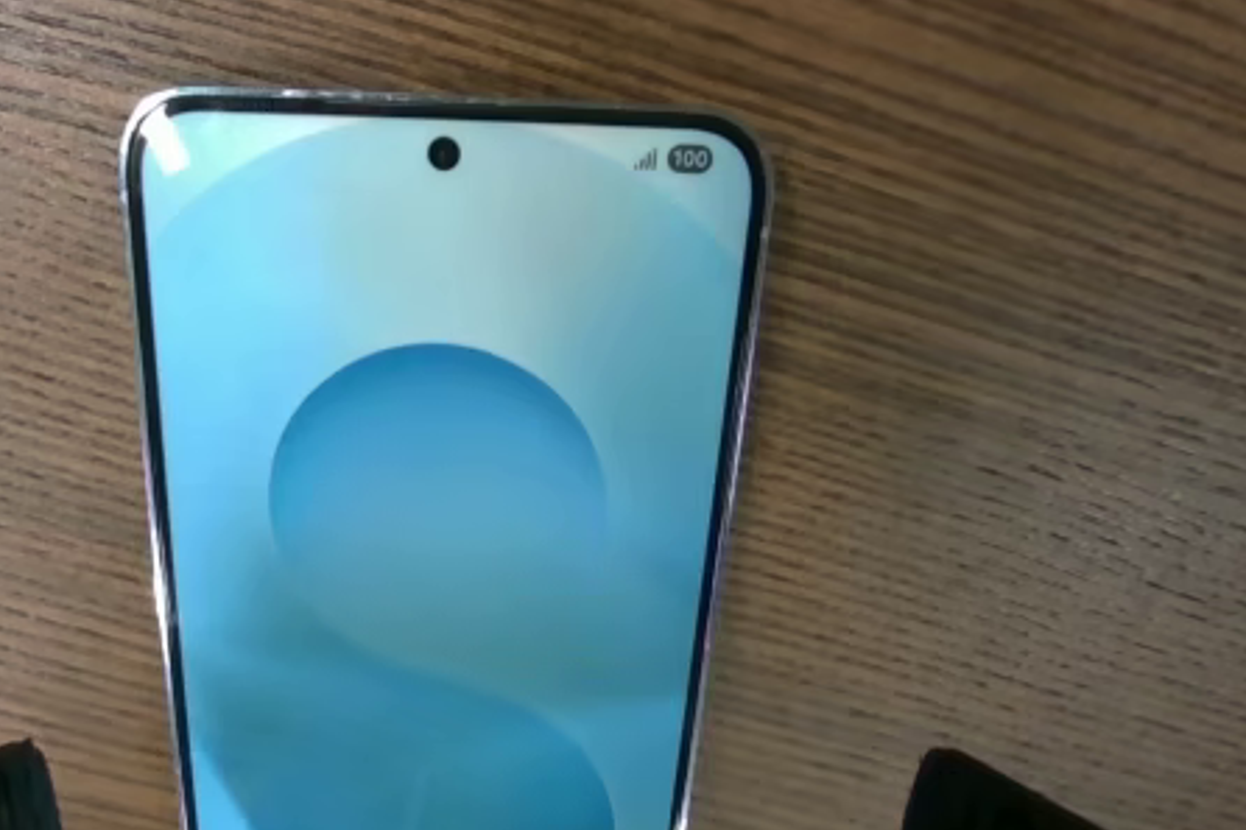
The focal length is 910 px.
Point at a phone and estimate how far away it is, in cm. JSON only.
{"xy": [445, 278], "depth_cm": 10.0}
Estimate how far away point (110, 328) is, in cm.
11.1
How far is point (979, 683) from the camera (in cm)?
12.7
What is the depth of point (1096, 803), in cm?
13.4
